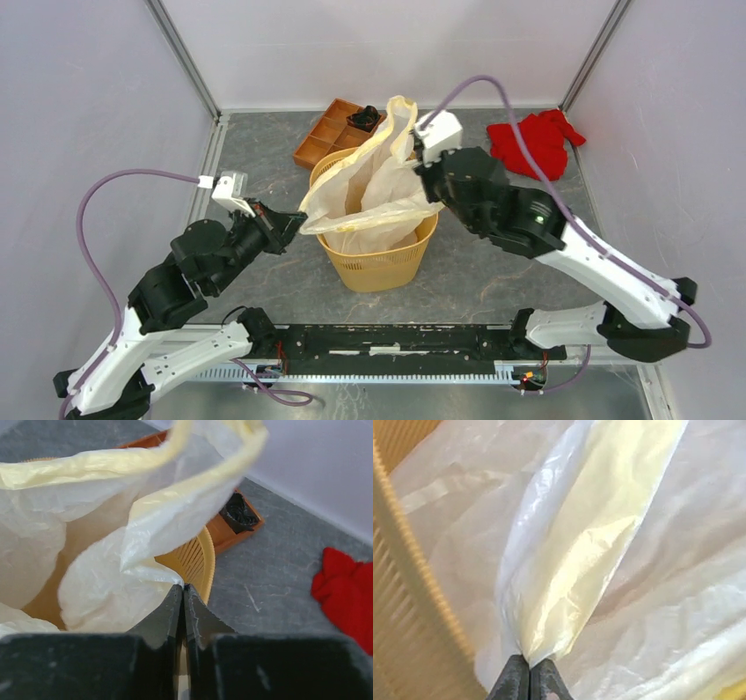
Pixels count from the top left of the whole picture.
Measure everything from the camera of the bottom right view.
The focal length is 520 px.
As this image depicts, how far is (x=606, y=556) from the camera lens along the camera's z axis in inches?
6.04

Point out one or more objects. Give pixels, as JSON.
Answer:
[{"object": "film", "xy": [691, 553]}]

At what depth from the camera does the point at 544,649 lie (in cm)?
13.6

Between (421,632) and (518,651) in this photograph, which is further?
(421,632)

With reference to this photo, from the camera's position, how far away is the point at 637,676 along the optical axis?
0.659 feet

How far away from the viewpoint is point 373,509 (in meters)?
0.205

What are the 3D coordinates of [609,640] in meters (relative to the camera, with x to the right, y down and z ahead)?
(0.020, 0.033, 0.206)

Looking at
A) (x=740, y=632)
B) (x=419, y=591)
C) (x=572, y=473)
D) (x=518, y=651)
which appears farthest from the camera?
(x=740, y=632)

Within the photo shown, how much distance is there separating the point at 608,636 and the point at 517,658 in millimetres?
79

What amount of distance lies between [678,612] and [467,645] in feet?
0.301

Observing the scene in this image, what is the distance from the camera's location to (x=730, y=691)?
0.225 metres

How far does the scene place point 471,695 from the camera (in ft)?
0.651

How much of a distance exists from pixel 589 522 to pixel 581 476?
15 mm

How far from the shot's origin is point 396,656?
0.796 ft

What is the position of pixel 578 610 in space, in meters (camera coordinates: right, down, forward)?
(0.005, 0.014, 0.146)

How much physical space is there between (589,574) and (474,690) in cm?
7.5

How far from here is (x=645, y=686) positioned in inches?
7.91

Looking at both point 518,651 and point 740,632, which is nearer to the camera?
point 518,651
